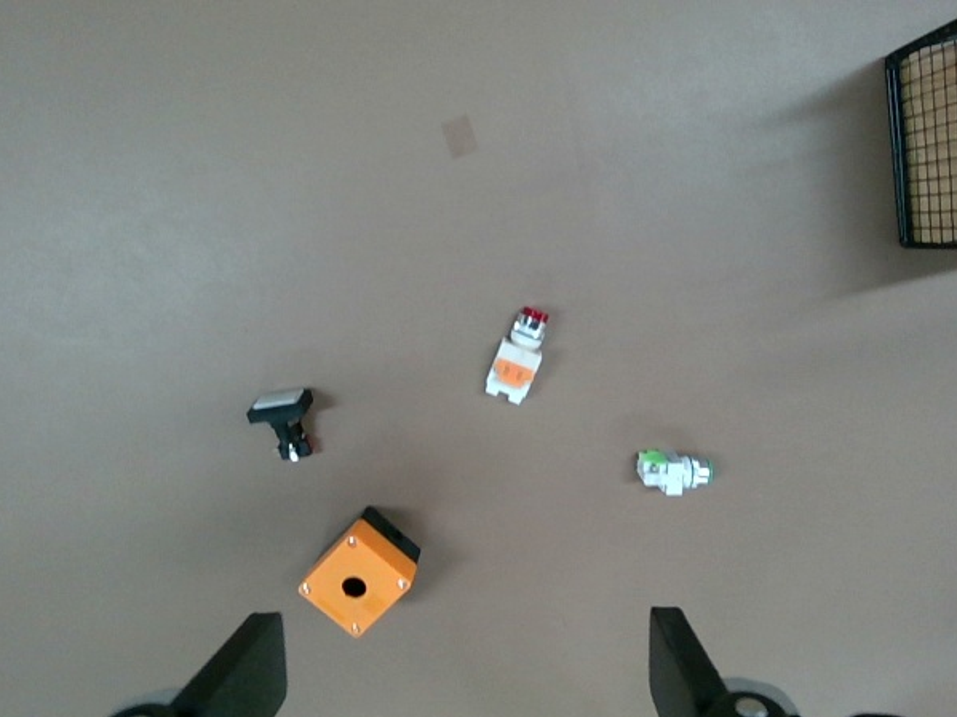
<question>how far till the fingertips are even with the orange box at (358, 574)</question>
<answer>around 0.371 m</answer>
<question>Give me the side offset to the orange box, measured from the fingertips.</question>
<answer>left: 0.124 m</answer>
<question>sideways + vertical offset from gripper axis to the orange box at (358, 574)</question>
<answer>left: 0.124 m and down: 0.133 m</answer>
